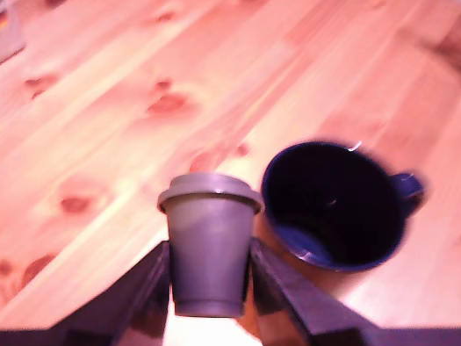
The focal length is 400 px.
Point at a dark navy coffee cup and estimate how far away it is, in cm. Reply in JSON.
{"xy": [336, 209], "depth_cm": 27.9}
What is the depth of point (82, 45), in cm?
43.0
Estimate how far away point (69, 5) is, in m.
0.468
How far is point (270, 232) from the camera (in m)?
0.215
